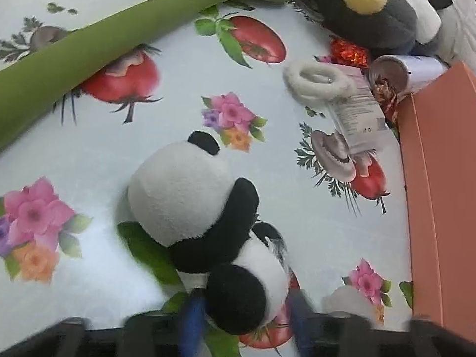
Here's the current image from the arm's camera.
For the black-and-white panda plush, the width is 0.054 meters.
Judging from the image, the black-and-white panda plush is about 0.099 meters long.
